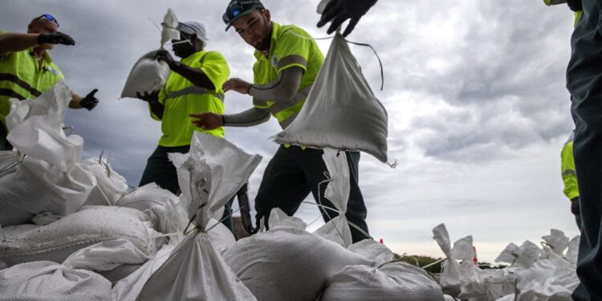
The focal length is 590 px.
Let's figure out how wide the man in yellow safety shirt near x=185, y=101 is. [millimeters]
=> 464 millimeters
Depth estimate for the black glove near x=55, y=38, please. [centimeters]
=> 313.1 centimeters
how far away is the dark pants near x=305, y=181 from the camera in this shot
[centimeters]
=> 276.1 centimeters
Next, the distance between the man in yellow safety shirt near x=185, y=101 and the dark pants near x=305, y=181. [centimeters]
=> 86.1 centimeters
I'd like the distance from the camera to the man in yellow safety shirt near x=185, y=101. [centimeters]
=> 317.1 centimeters
